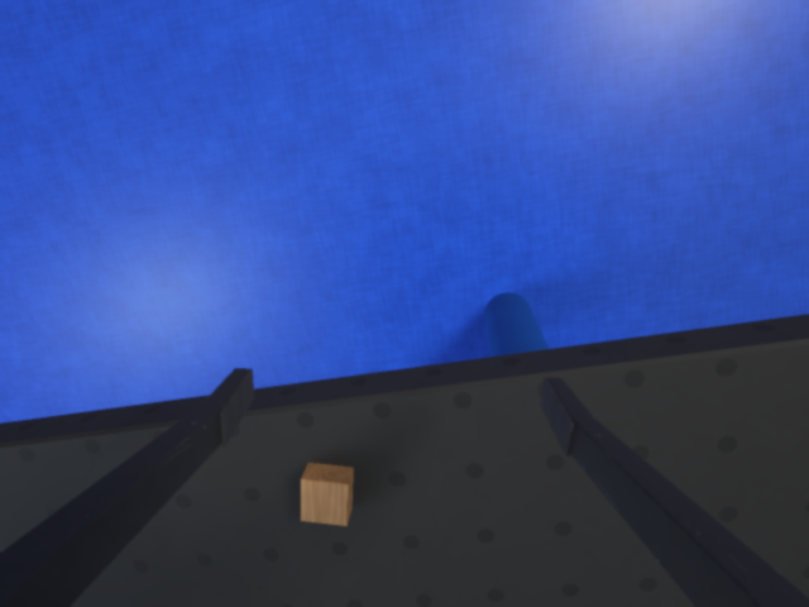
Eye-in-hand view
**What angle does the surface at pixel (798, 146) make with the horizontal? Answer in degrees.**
0°

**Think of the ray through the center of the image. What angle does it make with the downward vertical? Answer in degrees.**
18°

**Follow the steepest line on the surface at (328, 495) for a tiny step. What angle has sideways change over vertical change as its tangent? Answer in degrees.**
90°

